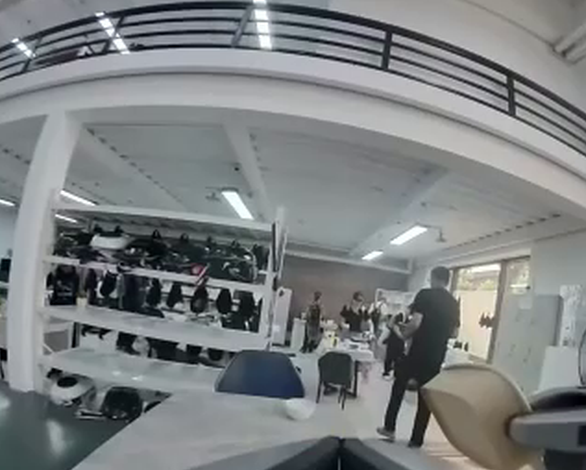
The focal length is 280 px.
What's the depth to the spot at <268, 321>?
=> About 6.1 ft
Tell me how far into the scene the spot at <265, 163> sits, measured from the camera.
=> About 11.0 ft
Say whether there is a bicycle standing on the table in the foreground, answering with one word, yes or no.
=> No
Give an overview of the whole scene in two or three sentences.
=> The view is a wide, distorted look across a white table into a large indoor workspace with a mezzanine and black railing overhead. Open white shelves crowded with mostly dark items stand on the left, with a dark blue chair in front of them. On the right, a person in dark clothes stands near a tan chair, and more people and tables are visible in the background.
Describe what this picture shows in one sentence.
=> A bright, white-walled workspace with a railed upper level, where a person in dark clothes stands near tables and chairs beside shelves full of dark items.
